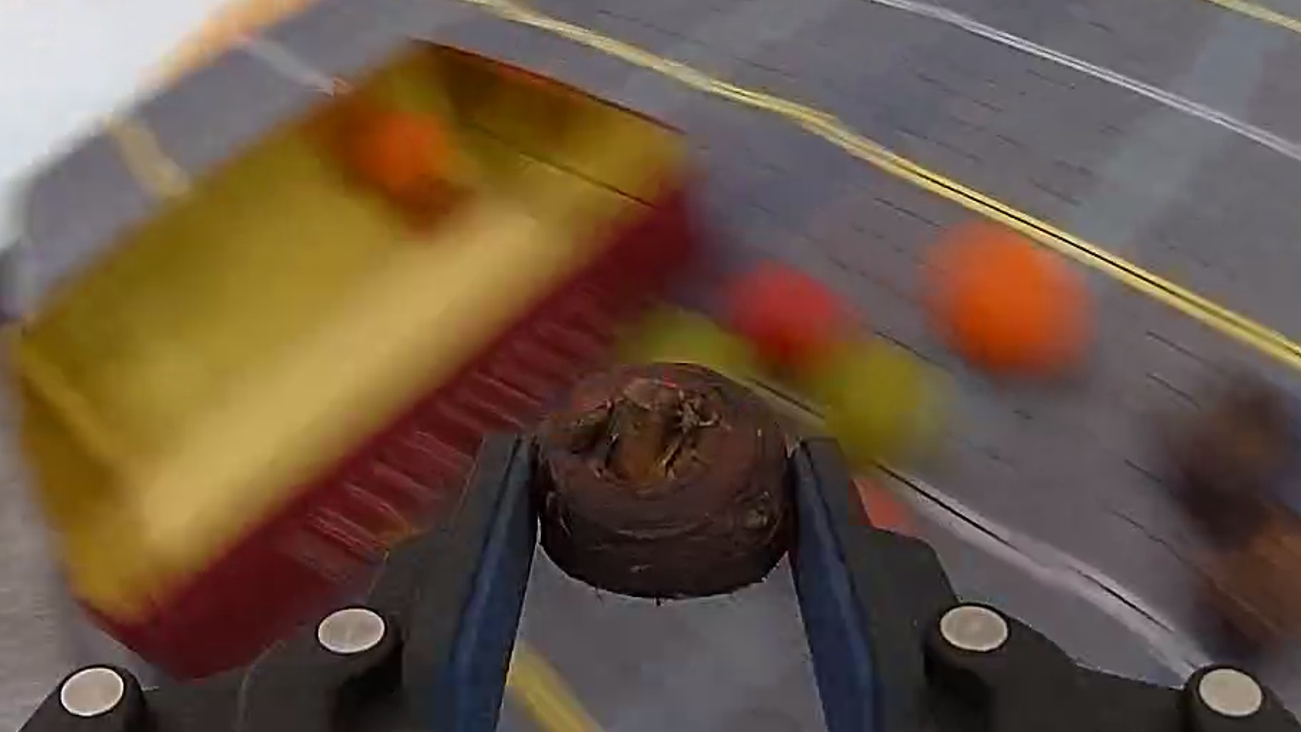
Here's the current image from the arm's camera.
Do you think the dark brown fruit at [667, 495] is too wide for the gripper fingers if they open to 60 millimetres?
Nope.
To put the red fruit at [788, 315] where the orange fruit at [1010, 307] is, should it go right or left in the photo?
Right.
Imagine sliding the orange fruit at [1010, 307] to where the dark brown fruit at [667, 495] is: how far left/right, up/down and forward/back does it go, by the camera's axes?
Left 97 millimetres, down 11 millimetres and back 132 millimetres.
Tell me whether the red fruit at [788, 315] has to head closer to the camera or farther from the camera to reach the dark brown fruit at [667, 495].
Closer.
